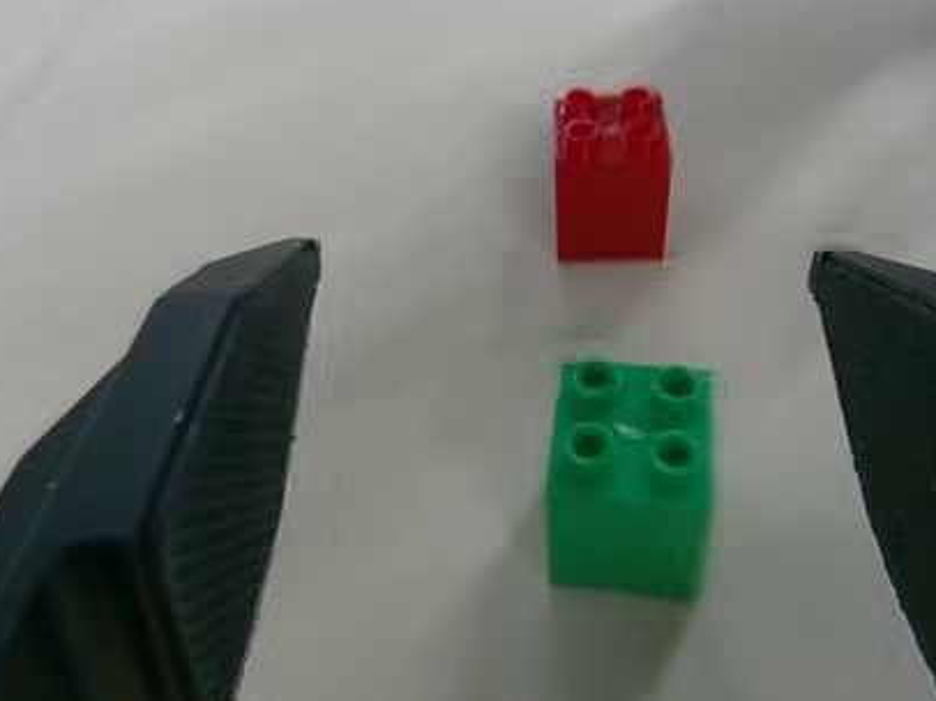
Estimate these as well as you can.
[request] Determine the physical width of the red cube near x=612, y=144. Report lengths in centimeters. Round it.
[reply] Close to 3 cm.
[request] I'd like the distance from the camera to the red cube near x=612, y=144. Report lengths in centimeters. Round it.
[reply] That's 25 cm.
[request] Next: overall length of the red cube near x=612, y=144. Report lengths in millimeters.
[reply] I'd guess 47 mm.
